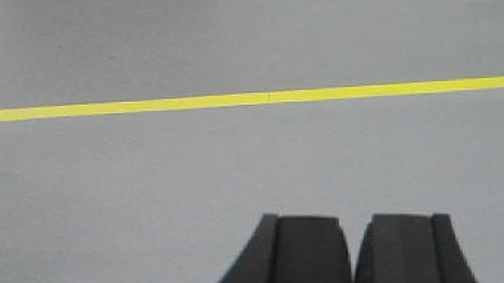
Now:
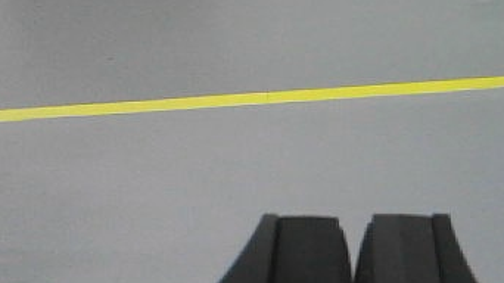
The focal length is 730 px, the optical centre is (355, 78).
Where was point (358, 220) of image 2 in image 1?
[358, 220]
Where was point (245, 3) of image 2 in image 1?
[245, 3]
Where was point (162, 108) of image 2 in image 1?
[163, 107]
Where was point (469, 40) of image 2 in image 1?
[469, 40]
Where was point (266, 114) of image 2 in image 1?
[266, 113]
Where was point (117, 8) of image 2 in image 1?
[117, 7]
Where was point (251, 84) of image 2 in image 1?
[251, 84]
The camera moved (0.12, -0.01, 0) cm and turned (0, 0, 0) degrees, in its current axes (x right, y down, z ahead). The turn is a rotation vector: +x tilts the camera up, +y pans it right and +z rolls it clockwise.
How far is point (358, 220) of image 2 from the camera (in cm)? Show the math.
In image 1: (358, 220)
Lens distortion: small
Corrected for the turn = (358, 220) rotated by (0, 0, 0) degrees = (358, 220)
Shift in x = 358 − 358 = 0 px, too small to triangulate
Depth ≈ 142.9 cm
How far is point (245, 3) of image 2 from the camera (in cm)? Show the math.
In image 1: (245, 3)
Lens distortion: small
Corrected for the turn = (245, 3) rotated by (0, 0, 0) degrees = (245, 3)
Shift in x = 245 − 245 = 0 px, too small to triangulate
Depth ≈ 234.8 cm
